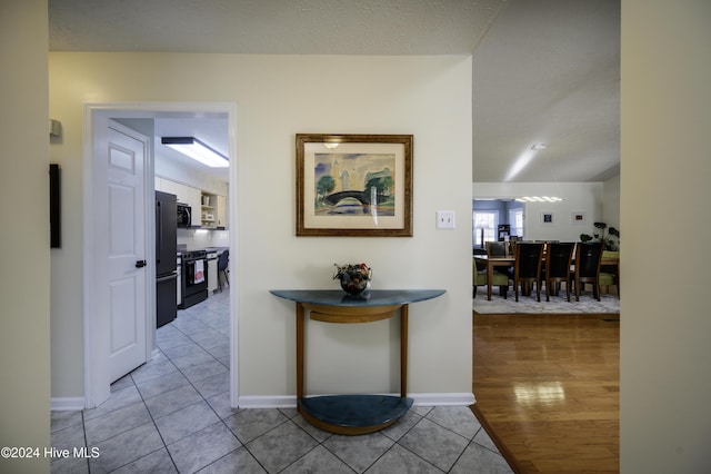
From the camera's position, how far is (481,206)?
35.2 feet

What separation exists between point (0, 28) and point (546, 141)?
6362mm

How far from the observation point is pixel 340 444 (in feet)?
5.10

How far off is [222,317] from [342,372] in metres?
2.70

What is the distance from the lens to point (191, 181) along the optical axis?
17.3ft

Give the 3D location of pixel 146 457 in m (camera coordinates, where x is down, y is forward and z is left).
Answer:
(1.20, 1.46, 1.14)

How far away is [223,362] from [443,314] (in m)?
2.09

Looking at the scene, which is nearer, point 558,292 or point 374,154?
point 374,154

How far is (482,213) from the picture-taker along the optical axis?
10734mm

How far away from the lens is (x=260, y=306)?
191cm

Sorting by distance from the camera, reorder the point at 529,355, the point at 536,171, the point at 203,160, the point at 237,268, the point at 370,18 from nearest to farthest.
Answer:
the point at 370,18, the point at 237,268, the point at 529,355, the point at 203,160, the point at 536,171

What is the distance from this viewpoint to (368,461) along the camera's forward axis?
1.44 metres

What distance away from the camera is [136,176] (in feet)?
7.70

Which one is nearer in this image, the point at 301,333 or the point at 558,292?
the point at 301,333

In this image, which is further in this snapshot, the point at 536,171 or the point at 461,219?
the point at 536,171

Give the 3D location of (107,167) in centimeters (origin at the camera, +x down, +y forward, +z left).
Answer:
(-52, 202, 187)

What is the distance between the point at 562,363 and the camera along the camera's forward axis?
2566 millimetres

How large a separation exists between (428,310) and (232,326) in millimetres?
1399

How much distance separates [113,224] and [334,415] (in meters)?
2.20

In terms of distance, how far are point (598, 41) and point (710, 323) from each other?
316 centimetres

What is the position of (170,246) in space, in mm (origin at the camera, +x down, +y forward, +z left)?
(124, 3520, 2424)

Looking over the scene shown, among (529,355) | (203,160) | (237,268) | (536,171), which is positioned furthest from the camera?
(536,171)

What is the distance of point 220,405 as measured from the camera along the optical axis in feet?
6.26
